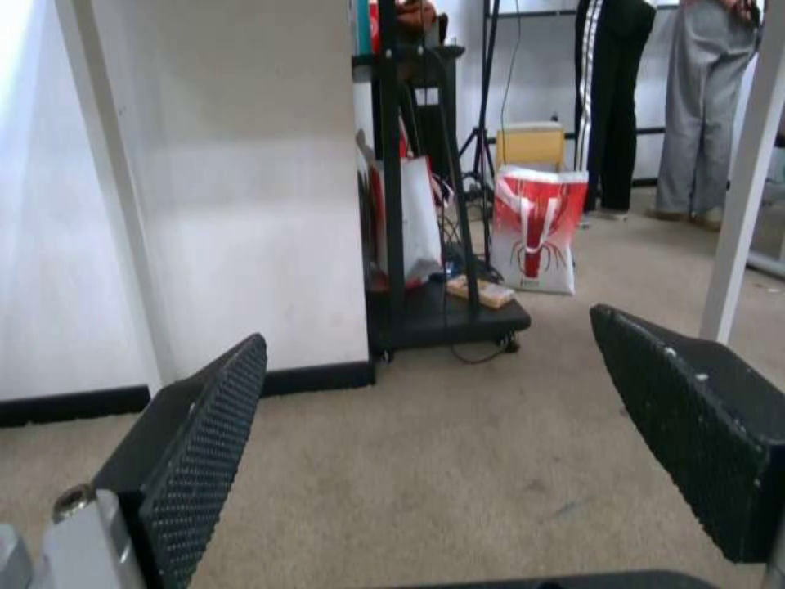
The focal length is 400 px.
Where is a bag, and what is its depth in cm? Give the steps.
Location: (538, 205)
Endpoints: (493, 225), (573, 233)
Size in pixels = √((573 - 493)² + (233 - 225)²) = 80 px
Real size ≈ 26.0 cm
Depth = focal length × real size / size in pixels = 400 × 26.0 / 80 = 130.0 cm
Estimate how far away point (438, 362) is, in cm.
103.1
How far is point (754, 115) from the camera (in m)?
0.784
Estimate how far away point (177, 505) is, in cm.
7.3
